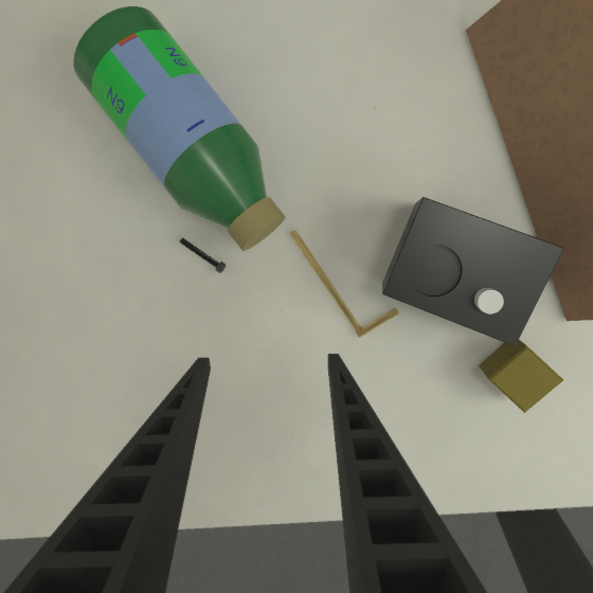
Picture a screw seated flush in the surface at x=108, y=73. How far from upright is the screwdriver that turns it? About 13 degrees
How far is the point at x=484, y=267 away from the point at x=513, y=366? About 6.1 centimetres
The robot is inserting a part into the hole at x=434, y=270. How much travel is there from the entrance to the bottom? About 0.4 centimetres
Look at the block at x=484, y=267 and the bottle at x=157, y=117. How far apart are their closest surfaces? About 6.3 centimetres
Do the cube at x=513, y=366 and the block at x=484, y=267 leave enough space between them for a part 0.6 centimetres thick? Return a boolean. True
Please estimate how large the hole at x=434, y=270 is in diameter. About 2.5 centimetres
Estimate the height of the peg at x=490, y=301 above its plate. About 0.8 centimetres
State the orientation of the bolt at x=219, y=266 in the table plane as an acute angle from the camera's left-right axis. About 33 degrees
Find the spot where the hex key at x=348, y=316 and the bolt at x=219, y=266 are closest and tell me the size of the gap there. About 4.4 centimetres
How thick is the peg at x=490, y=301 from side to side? About 1.1 centimetres
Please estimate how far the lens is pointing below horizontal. About 76 degrees
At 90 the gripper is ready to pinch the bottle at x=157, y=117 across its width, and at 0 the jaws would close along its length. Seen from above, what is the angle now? About 53 degrees
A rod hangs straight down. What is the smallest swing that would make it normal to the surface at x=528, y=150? About 52 degrees
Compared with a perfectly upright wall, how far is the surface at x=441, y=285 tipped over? About 90 degrees
